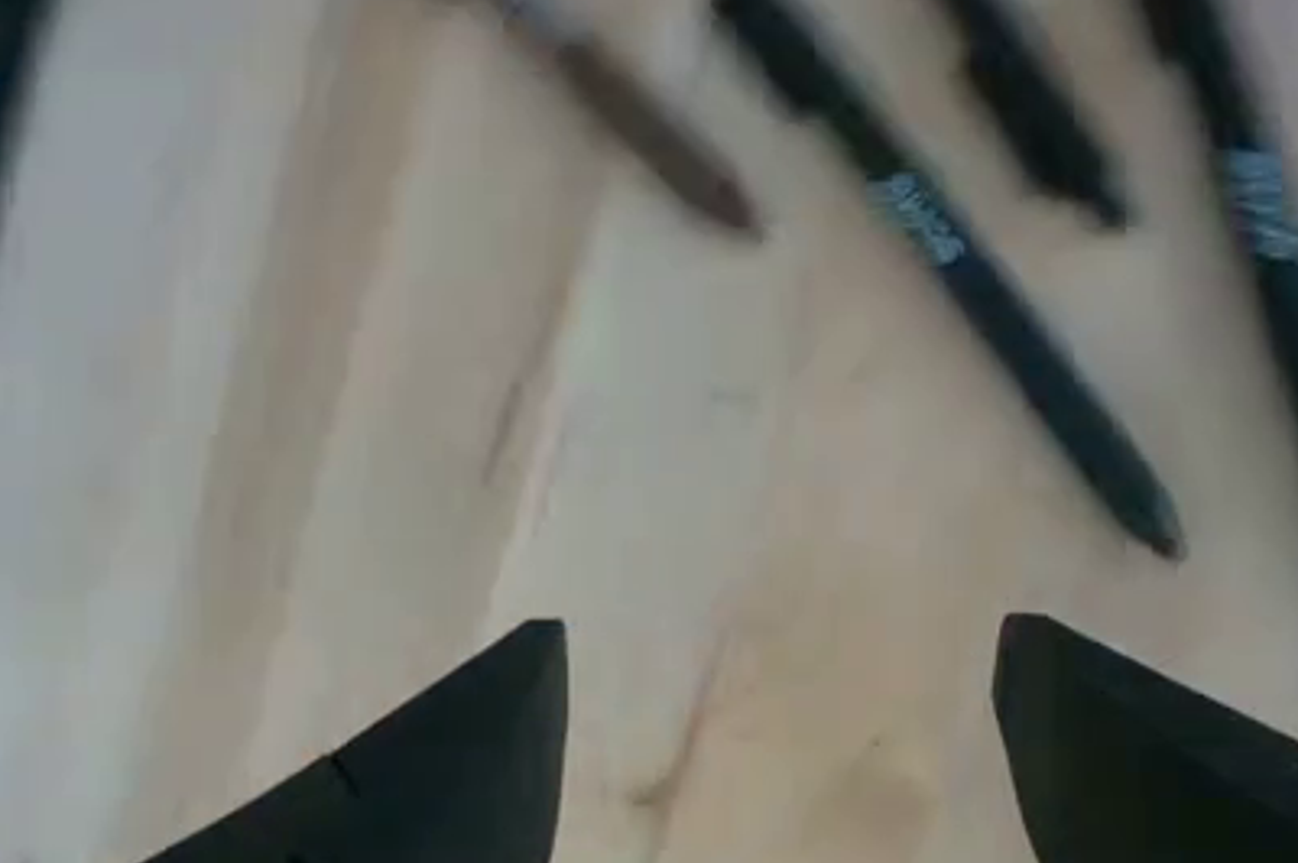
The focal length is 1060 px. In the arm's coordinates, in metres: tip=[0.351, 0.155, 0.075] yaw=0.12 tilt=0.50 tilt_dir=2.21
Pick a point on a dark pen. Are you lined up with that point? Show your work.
Dark pen: at (757, 11)
Where the gripper would land: (885, 634)
Offset right in the image: about -0.022 m
Offset up in the image: about 0.116 m
Image right, in the arm's axes = (cos(yaw), sin(yaw)) = (cos(0.12), sin(0.12)) = (0.993, 0.120)
Image up, in the arm's axes = (-sin(yaw), cos(yaw)) = (-0.120, 0.993)
Move = offset right * image right + offset up * image up = -0.022 * (0.993, 0.120) + 0.116 * (-0.120, 0.993) = (-0.036, 0.113) m
New position = tip + move = (0.351, 0.155) + (-0.036, 0.113) = (0.315, 0.268) m
Length of the move = sqrt((-0.036)^2 + 0.113^2) = 0.119 m
Lined up (within 0.02 m)? 0.119 >= 0.02, so no
